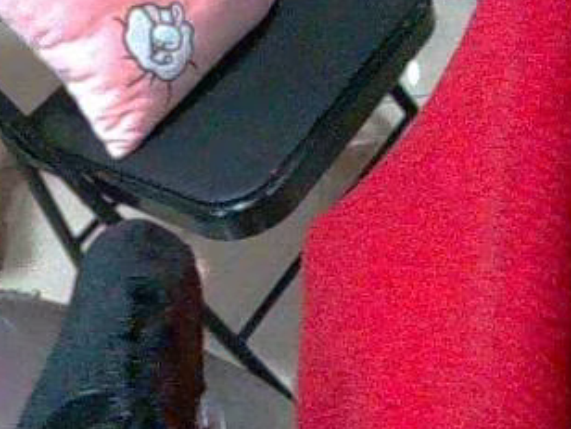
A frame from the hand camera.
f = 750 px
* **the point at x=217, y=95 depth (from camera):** 81 centimetres
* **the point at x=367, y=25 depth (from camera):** 83 centimetres
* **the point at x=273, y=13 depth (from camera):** 89 centimetres
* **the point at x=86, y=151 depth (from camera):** 81 centimetres
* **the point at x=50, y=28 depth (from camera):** 71 centimetres
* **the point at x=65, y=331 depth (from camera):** 8 centimetres
